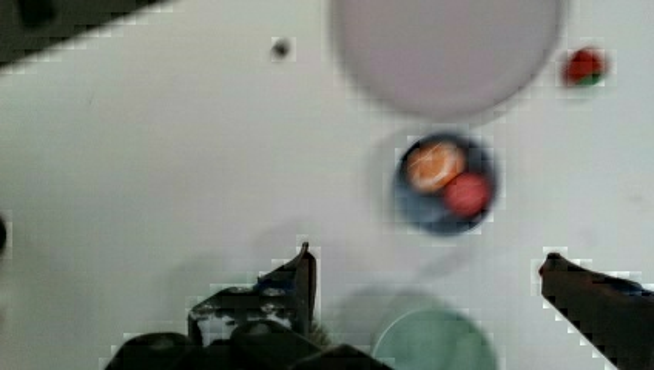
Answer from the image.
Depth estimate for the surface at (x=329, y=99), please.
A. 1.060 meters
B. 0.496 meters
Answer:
B. 0.496 meters
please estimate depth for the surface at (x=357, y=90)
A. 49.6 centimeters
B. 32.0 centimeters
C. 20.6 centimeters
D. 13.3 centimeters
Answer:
A. 49.6 centimeters
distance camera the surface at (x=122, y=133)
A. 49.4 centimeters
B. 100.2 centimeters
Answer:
A. 49.4 centimeters
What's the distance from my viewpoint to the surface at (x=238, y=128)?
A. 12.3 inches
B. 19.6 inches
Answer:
B. 19.6 inches
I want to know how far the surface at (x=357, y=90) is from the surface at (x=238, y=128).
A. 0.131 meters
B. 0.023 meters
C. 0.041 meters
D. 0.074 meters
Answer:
A. 0.131 meters
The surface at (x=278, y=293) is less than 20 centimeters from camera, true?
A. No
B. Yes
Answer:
B. Yes
